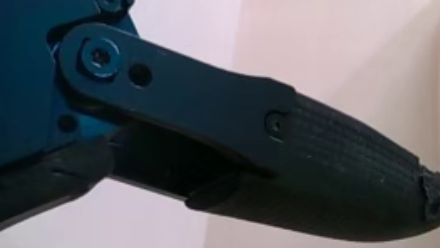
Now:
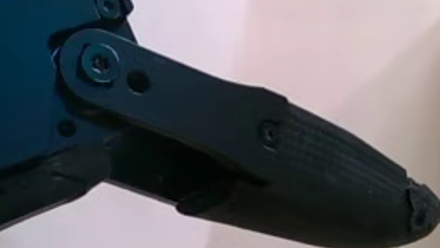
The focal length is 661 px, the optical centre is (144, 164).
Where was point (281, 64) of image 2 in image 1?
[279, 47]
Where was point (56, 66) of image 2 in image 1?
moved
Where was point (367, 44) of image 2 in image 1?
[362, 27]
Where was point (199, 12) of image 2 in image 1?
out of view
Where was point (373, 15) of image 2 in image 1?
out of view
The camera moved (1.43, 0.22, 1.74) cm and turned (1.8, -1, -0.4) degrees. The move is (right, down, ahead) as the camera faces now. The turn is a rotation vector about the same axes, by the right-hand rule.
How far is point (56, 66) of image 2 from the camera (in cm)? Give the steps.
Match in image 1: it moved, so can't triangulate
Depth by eye ≈ 8.9 cm
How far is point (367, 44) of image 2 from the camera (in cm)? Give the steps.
Match in image 1: (362, 27)
Lens distortion: small
With the camera's turn undone = (362, 27) rotated by (-1.8, 1, 0.4) degrees = (374, 49)
Parallax in x = 374 − 367 = 7 px, too small to triangulate
Depth by eye ≈ 71.5 cm
